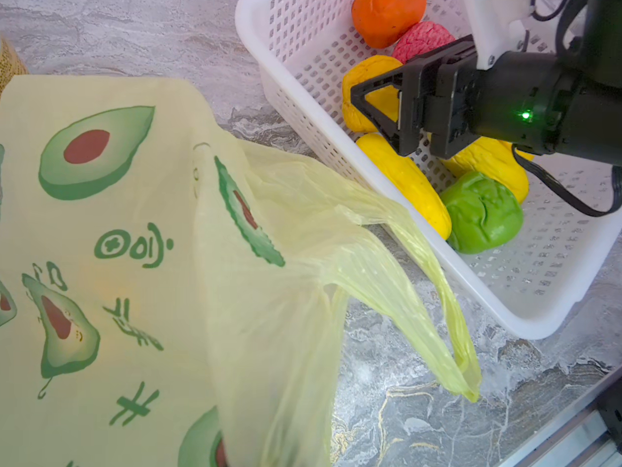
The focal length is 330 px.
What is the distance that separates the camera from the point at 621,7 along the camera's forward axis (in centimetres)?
16.4

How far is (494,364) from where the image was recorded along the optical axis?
1.284 feet

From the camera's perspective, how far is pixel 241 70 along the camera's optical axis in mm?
357

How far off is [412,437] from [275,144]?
1.002ft

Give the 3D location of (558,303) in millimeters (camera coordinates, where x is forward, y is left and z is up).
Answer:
(291, -188, -49)

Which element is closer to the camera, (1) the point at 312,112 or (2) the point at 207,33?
(1) the point at 312,112

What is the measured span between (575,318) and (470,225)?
0.207m

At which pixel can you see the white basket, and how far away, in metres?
(256,25), 0.270 metres

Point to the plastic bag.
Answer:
[127,283]

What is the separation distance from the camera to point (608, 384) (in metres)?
0.436

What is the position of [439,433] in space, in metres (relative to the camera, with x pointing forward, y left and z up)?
(0.361, -0.122, -0.183)

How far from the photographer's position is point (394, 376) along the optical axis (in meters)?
0.355

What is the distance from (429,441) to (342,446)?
0.296 feet

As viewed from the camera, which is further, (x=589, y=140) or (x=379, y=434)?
(x=379, y=434)

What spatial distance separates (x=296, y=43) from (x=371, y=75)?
90 mm

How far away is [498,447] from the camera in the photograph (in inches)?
14.92

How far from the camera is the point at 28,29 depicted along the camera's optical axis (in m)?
0.290

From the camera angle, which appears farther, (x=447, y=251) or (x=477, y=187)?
(x=477, y=187)

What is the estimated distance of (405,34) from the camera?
36.9cm
